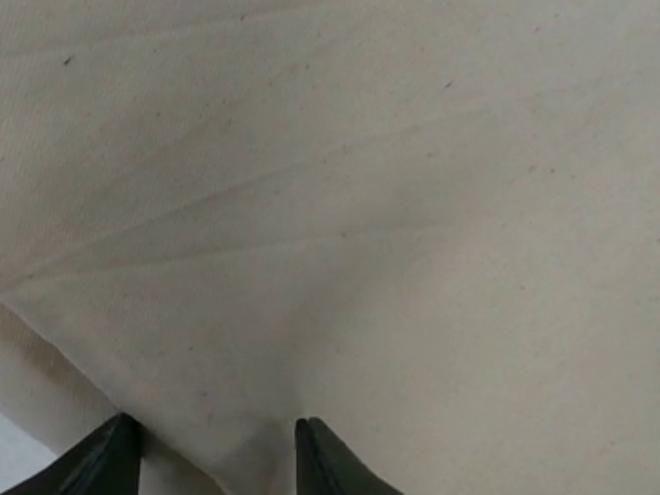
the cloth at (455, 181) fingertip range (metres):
0.09
